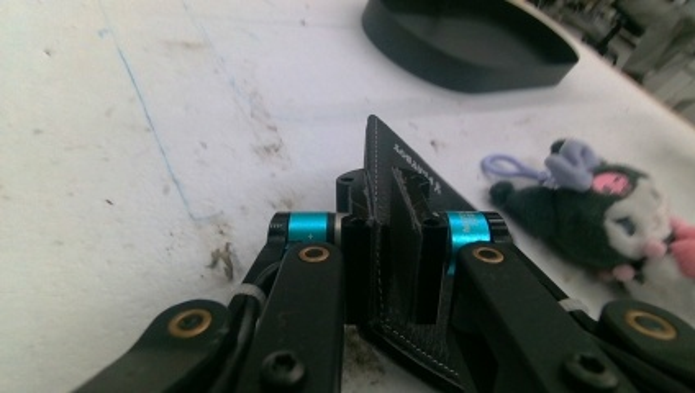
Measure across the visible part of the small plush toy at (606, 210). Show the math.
Physical size ≈ 6.6 cm
Edge pixels: (577, 262), (631, 167)
Size in pixels = √((631 - 577)² + (262 - 167)²) = 109 px
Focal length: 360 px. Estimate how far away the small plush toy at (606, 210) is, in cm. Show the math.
Depth = focal length · physical size / size in pixels = 360 · 6.6 / 109 = 21.8 cm
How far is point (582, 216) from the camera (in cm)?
20.5
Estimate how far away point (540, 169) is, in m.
0.284
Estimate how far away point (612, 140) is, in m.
0.377
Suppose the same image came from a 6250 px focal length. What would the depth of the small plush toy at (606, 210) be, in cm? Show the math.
Depth = focal length · physical size / size in pixels = 6250 · 6.6 / 109 = 378.4 cm
